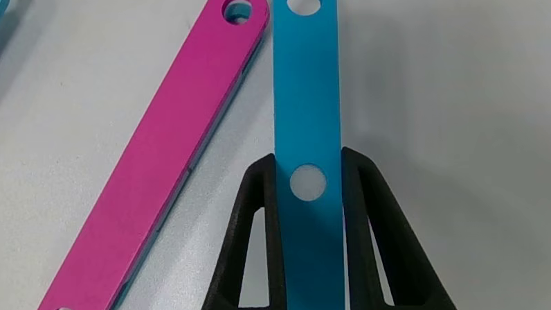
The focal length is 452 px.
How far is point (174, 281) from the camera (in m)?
0.151
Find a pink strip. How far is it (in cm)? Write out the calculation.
Position in the image: (153, 168)
Edges: (124, 150), (182, 183)
Size in pixels = √((182 − 124)² + (183 − 150)²) = 67 px
Real size ≈ 2.1 cm
Depth = focal length × real size / size in pixels = 452 × 2.1 / 67 = 14.2 cm
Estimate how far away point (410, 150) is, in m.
0.147
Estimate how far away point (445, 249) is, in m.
0.146
